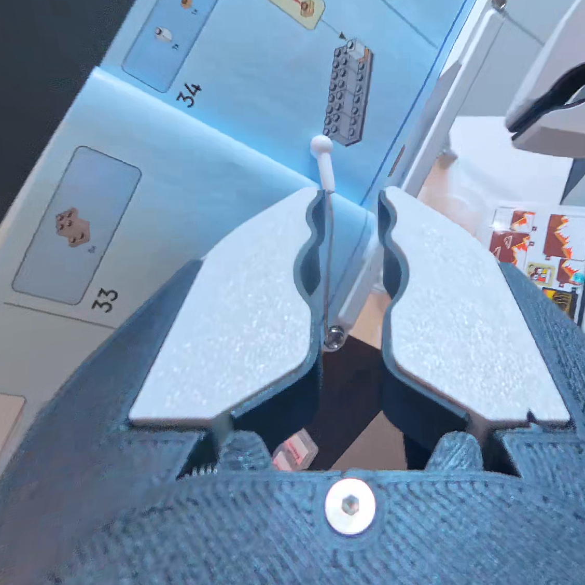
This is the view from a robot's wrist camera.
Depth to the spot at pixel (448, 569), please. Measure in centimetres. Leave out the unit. 4.9
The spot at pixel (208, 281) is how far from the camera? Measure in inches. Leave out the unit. 3.7
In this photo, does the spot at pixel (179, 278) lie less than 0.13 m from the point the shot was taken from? Yes
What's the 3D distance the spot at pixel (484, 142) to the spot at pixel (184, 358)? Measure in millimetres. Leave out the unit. 347
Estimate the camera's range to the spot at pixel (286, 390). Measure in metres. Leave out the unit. 0.073
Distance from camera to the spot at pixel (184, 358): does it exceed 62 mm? Yes
